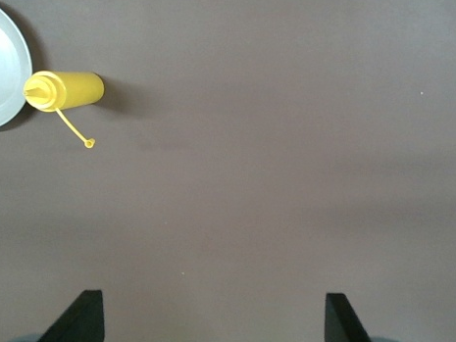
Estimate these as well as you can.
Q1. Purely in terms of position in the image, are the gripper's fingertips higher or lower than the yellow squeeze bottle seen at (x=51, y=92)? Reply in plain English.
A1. In the image, the gripper's fingertips appear lower than the yellow squeeze bottle seen at (x=51, y=92).

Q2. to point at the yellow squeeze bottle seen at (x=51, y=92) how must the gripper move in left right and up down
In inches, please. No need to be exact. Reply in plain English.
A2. 8 inches to the left and 4 inches up, roughly.

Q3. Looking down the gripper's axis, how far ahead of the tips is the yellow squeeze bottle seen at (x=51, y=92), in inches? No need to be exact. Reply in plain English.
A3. The yellow squeeze bottle seen at (x=51, y=92) is 11 inches ahead.

